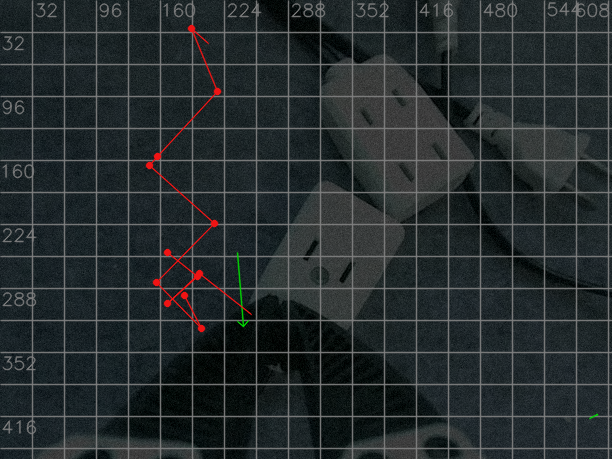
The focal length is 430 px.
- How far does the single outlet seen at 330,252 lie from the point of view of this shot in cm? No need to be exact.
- 11 cm
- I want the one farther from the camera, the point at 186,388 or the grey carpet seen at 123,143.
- the grey carpet seen at 123,143
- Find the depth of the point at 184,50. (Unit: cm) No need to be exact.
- 15 cm
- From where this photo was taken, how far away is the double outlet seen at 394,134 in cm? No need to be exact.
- 13 cm
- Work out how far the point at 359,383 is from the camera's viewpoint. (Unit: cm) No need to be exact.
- 9 cm
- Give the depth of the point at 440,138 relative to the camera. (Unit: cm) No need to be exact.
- 13 cm
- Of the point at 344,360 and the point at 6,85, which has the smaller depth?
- the point at 344,360
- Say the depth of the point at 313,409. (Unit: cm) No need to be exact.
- 9 cm
